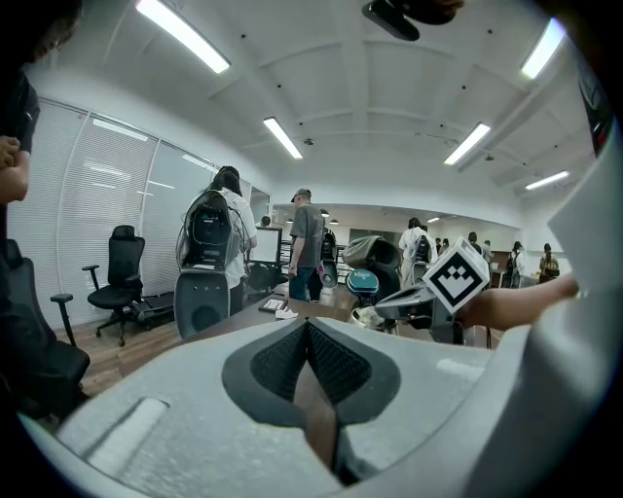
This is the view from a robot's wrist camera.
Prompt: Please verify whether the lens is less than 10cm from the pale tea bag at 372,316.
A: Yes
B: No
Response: B

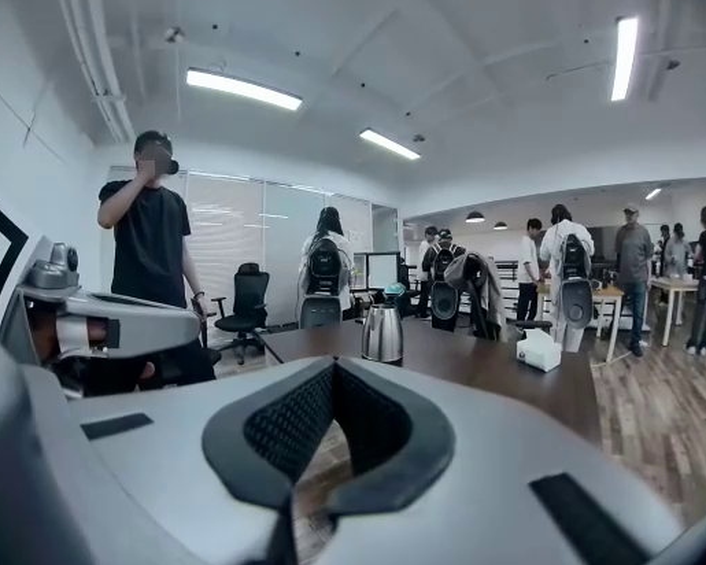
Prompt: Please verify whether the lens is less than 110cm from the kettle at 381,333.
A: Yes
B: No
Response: A

